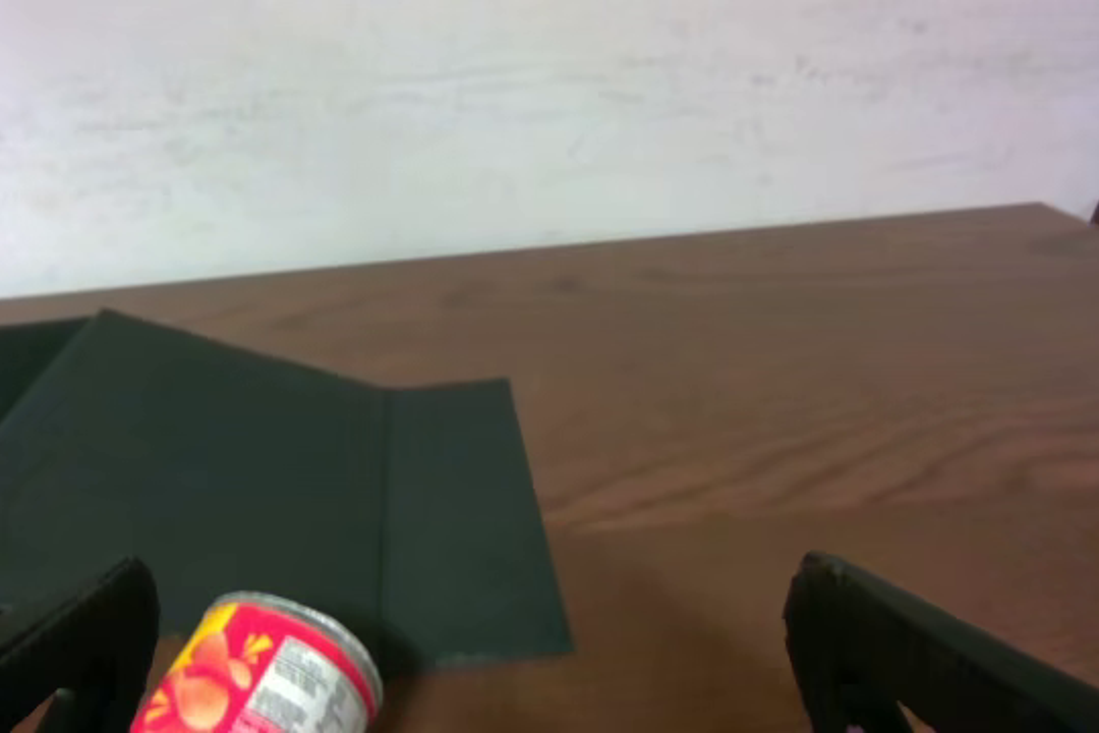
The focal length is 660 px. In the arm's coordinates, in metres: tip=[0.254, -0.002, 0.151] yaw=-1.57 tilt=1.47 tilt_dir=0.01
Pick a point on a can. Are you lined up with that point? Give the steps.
Can: at (271, 672)
Where the gripper would land, going straight down: below the image
Offset right in the image ≈ -0.066 m
Offset up in the image ≈ 0.055 m
Image right, in the arm's axes = (cos(yaw), sin(yaw)) = (cos(-1.57), sin(-1.57)) = (0.001, -1.000)
Image up, in the arm's axes = (-sin(yaw), cos(yaw)) = (1.000, 0.001)
Move = offset right × image right + offset up × image up = -0.066 × (0.001, -1.000) + 0.055 × (1.000, 0.001) = (0.055, 0.066) m
Goal = tip + move = (0.254, -0.002) + (0.055, 0.066) = (0.309, 0.064) m
Length of the move = √(0.055² + 0.066²) = 0.086 m
Lined up (within 0.02 m)? 0.086 ≥ 0.02, so no
